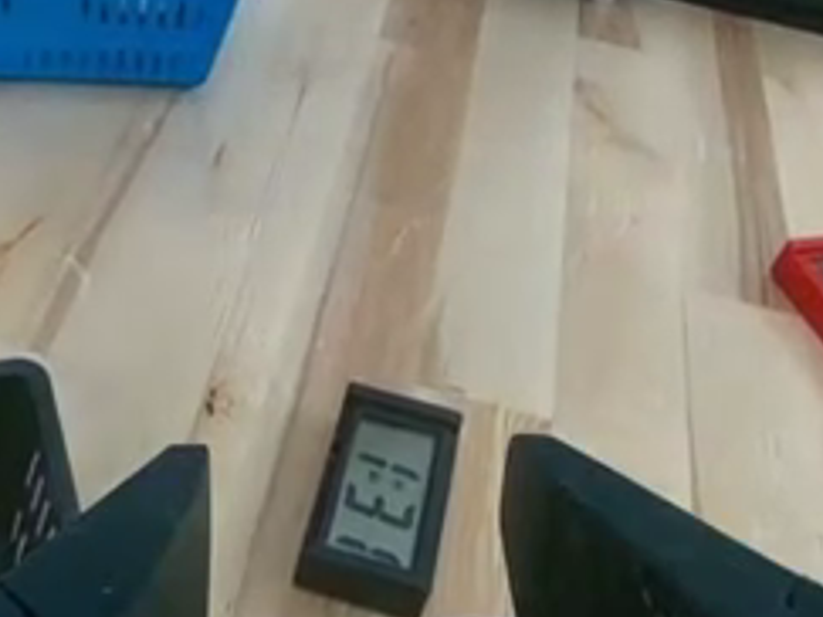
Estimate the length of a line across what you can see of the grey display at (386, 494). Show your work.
True size ≈ 2.3 cm
Endpoints: (343, 483), (425, 504)
Size in the image = √((425 − 343)² + (504 − 483)²) = 85 px
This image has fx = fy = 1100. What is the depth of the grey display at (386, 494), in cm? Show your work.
Depth = focal length × true size ÷ size in the image = 1100 × 2.3 ÷ 85 = 29.8 cm
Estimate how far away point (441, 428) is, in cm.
31.7
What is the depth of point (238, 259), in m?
0.38
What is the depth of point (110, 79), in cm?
43.2
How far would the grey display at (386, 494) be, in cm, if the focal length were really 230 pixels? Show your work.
Depth = focal length × true size ÷ size in the image = 230 × 2.3 ÷ 85 = 6.2 cm
